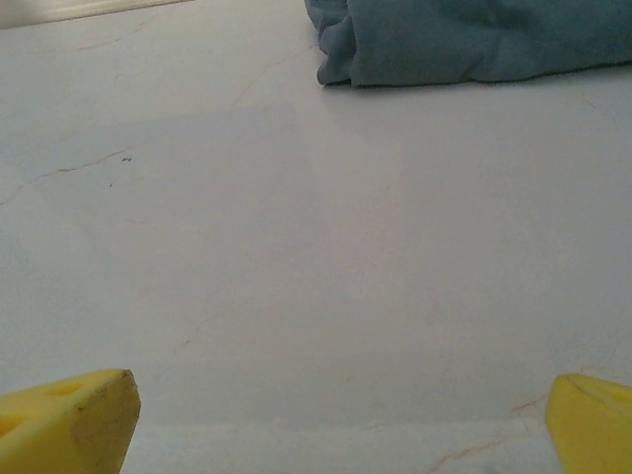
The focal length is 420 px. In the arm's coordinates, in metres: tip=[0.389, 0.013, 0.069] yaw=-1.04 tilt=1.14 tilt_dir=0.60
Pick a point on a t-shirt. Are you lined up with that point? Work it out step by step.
T-shirt: at (495, 34)
Spot straight below the gripper: (362, 448)
Gap right in the picture ≈ 0.084 m
Gap up in the picture ≈ 0.209 m
Picture right, in the arm's axes = (cos(yaw), sin(yaw)) = (cos(-1.04), sin(-1.04)) = (0.506, -0.862)
Picture up, in the arm's axes = (-sin(yaw), cos(yaw)) = (0.862, 0.506)
Move = gap right × picture right + gap up × picture up = 0.084 × (0.506, -0.862) + 0.209 × (0.862, 0.506) = (0.223, 0.033) m
Target = tip + move = (0.389, 0.013) + (0.223, 0.033) = (0.612, 0.046) m
Length of the move = √(0.223² + 0.033²) = 0.225 m
Lined up (within 0.02 m)? 0.225 ≥ 0.02, so no
